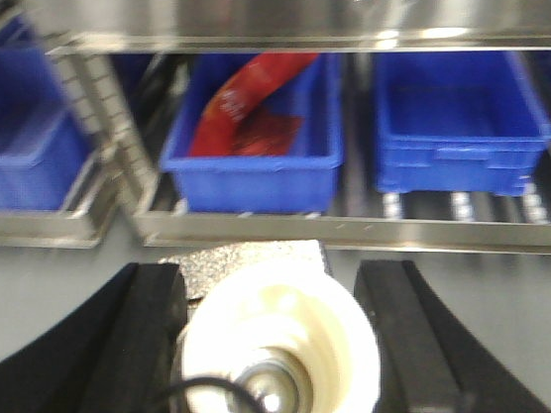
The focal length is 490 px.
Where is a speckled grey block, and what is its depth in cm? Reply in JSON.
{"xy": [244, 257], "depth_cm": 11.7}
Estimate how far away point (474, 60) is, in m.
0.864
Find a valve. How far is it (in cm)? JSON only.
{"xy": [278, 340], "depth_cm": 8.7}
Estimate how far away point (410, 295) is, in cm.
9.7
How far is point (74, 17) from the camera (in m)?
0.744
